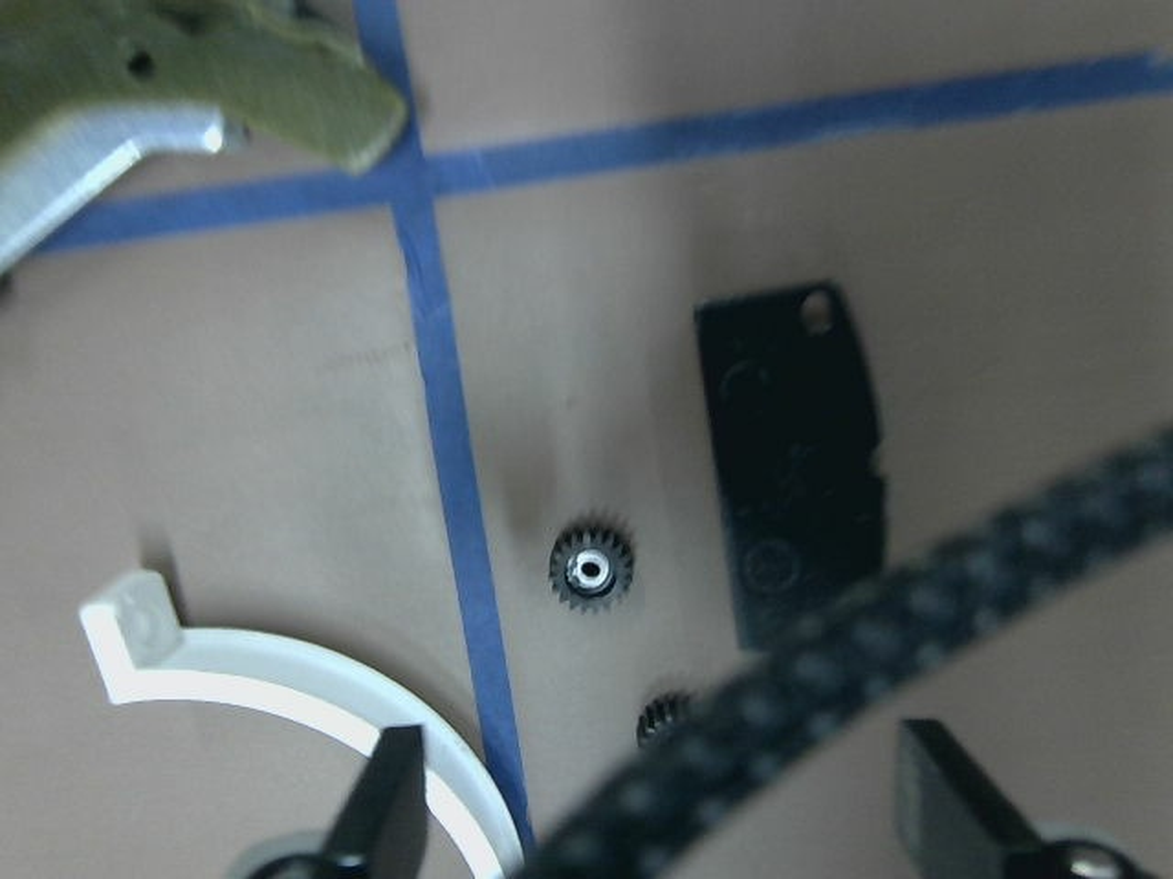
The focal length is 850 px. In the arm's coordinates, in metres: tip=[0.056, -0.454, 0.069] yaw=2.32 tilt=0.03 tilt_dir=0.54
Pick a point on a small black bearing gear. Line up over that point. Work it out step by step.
Small black bearing gear: pixel (592, 559)
Where the gripper would land: (657, 747)
Offset right in the picture ~ -0.013 m
Offset up in the picture ~ 0.020 m
Picture right, in the arm's axes = (cos(yaw), sin(yaw)) = (cos(2.32), sin(2.32)) = (-0.681, 0.732)
Picture up, in the arm's axes = (-sin(yaw), cos(yaw)) = (-0.732, -0.681)
Move = offset right * picture right + offset up * picture up = -0.013 * (-0.681, 0.732) + 0.020 * (-0.732, -0.681) = (-0.006, -0.023) m
Goal = tip + move = (0.056, -0.454) + (-0.006, -0.023) = (0.050, -0.477) m
Length of the move = sqrt((-0.006)**2 + (-0.023)**2) = 0.024 m
Lined up before moving (within 0.02 m)? 0.024 >= 0.02, so no
